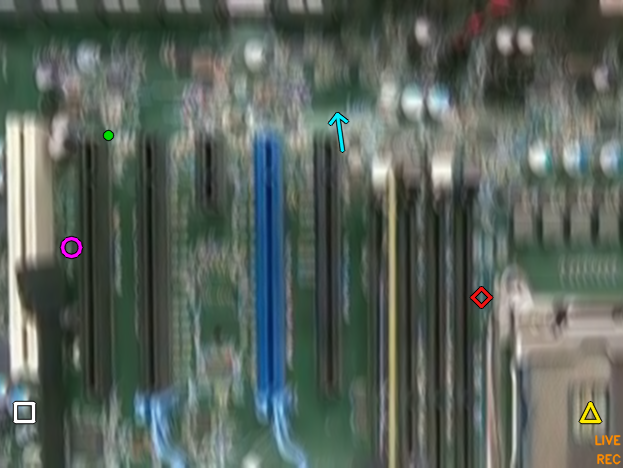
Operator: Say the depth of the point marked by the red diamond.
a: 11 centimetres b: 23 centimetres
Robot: b
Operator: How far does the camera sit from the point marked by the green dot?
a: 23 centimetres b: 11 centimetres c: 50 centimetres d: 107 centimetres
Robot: a
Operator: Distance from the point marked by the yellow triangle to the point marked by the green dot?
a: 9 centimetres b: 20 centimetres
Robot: b
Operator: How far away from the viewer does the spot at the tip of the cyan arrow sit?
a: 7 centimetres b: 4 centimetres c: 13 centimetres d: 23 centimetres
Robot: d
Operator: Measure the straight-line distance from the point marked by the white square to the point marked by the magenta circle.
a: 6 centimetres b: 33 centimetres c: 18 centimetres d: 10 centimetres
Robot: a
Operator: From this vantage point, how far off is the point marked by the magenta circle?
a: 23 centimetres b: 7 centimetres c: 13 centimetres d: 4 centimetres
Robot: a
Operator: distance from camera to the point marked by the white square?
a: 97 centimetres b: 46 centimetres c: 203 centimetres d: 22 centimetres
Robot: d
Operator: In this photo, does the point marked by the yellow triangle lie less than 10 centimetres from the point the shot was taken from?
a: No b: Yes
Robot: a
